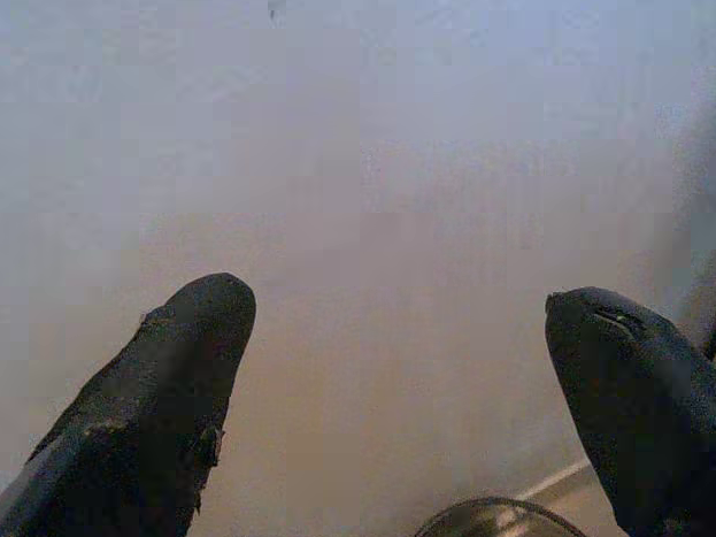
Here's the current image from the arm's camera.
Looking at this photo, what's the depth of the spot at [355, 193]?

257 mm

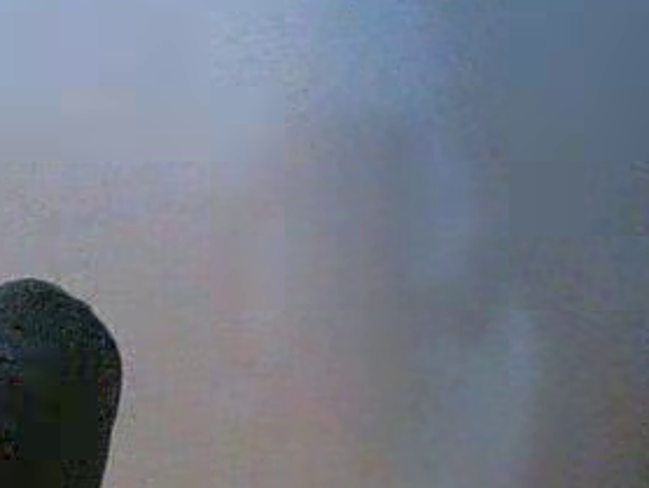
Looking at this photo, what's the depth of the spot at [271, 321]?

386 mm

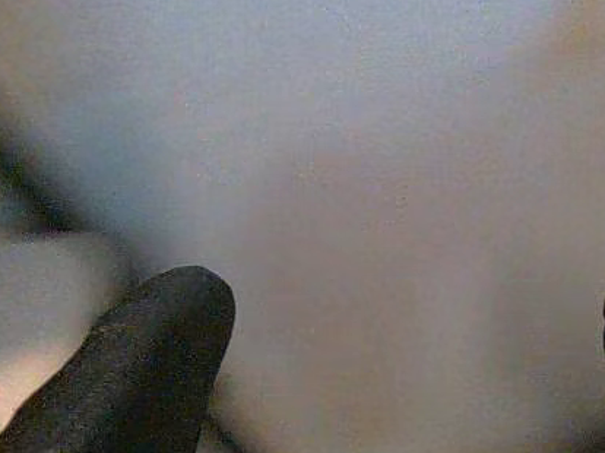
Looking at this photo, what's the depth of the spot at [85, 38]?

337 mm

